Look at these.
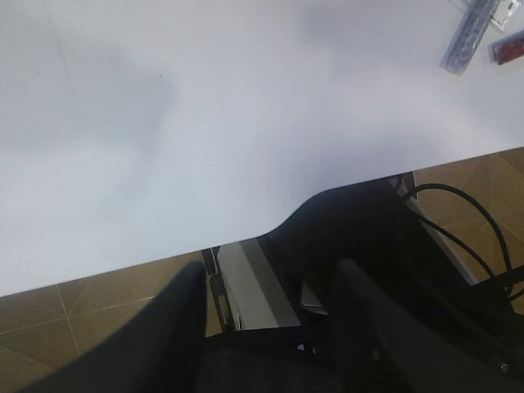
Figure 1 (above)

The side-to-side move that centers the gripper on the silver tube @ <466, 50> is 5.8 in to the right.
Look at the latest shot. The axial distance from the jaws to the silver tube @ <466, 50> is 8.4 in.
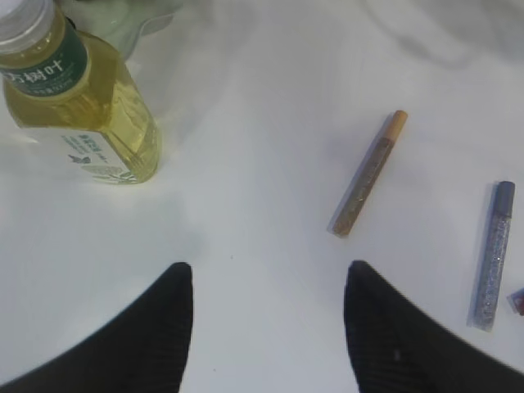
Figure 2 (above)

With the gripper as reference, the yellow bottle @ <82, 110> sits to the left.
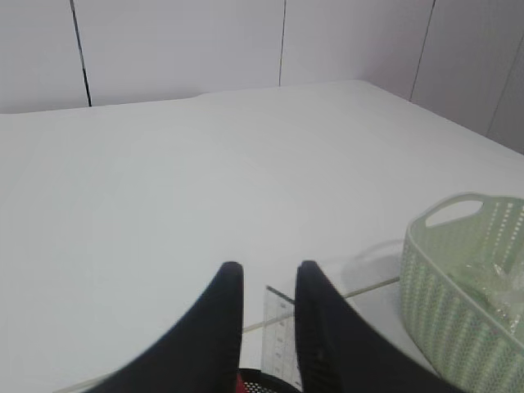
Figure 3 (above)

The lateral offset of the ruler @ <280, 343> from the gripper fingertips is 0.2 in to the right.
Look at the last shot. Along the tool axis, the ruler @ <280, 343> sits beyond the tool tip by 1.5 in.
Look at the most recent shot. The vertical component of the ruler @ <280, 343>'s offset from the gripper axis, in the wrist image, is 2.1 in down.
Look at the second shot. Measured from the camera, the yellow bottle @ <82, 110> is 8.8 in away.
